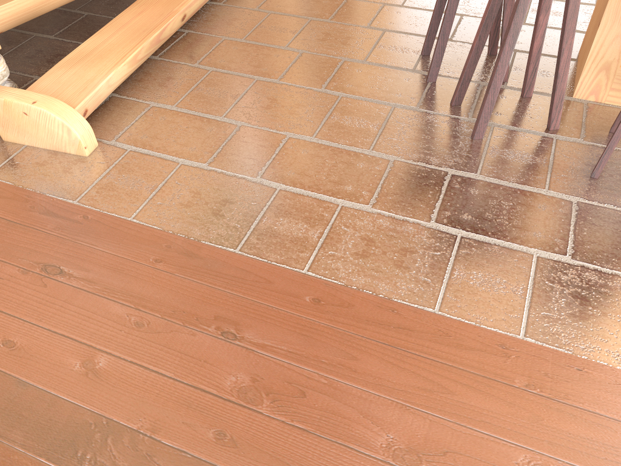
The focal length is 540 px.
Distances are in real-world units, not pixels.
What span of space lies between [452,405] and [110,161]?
191cm

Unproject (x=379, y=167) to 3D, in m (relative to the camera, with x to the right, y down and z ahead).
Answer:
(0.32, -0.31, 2.53)

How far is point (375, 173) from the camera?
8.19ft

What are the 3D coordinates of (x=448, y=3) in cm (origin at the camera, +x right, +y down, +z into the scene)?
(70, -117, 275)

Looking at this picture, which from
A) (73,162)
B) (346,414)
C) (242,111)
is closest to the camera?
(346,414)

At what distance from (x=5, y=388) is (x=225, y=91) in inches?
74.1

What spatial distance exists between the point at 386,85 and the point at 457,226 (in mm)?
1132

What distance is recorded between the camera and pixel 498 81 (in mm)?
2457

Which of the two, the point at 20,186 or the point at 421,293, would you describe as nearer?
the point at 421,293

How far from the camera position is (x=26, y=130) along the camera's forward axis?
2.64 metres

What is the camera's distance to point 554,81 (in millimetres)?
2528

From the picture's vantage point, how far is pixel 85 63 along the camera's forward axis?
289 cm

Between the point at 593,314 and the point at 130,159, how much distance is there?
2.12m

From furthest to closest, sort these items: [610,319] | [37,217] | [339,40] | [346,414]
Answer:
[339,40], [37,217], [610,319], [346,414]

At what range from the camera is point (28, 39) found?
353cm

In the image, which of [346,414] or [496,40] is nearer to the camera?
[346,414]

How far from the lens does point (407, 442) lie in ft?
5.33

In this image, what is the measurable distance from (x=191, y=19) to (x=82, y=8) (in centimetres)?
85

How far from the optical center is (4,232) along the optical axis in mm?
2296

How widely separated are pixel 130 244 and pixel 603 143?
2.25 metres

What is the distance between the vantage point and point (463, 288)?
6.63ft

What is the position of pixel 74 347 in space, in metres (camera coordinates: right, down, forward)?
(-0.83, 0.40, 1.89)

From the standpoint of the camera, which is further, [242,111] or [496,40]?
[496,40]
